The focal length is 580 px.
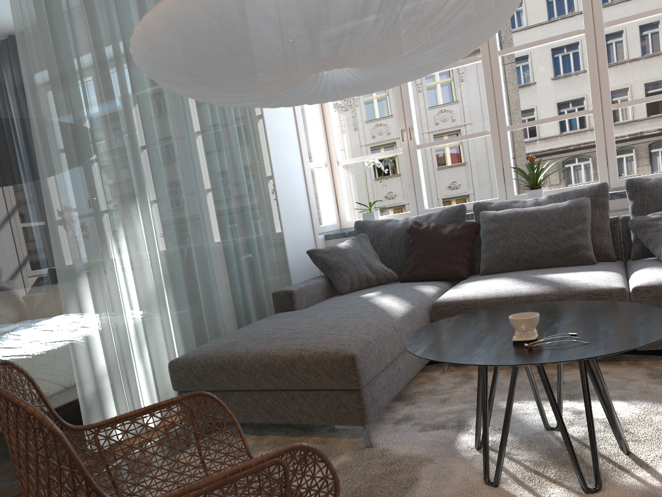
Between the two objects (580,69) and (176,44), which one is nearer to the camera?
(176,44)

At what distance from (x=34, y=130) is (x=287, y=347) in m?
1.37

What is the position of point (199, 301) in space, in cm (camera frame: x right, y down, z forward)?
(-73, 30, 320)

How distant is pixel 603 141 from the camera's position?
403 cm

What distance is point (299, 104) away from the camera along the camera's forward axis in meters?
2.69

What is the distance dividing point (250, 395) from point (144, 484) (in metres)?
0.55

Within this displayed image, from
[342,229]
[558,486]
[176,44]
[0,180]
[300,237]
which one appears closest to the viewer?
[558,486]

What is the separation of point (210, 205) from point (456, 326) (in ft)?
6.00

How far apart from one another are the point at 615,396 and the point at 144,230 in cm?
229

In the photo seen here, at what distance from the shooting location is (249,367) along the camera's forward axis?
244cm

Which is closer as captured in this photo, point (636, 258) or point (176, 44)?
point (176, 44)

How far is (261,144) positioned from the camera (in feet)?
13.1

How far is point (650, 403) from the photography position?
2261 millimetres

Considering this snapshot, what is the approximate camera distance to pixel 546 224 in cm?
347

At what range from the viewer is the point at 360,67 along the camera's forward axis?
2.18 meters

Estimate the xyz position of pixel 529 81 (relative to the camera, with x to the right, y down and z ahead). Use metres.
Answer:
(18.86, -15.86, 56.55)

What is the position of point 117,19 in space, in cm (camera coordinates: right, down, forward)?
(-105, -112, 294)

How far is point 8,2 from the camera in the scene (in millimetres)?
2412

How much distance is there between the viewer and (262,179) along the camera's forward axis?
394 cm

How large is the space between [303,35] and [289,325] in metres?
1.46

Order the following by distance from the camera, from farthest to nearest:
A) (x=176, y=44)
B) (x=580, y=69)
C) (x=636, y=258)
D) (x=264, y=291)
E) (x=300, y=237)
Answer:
(x=580, y=69) > (x=300, y=237) > (x=264, y=291) > (x=636, y=258) > (x=176, y=44)

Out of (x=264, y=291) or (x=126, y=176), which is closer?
(x=126, y=176)

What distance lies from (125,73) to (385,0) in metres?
1.70
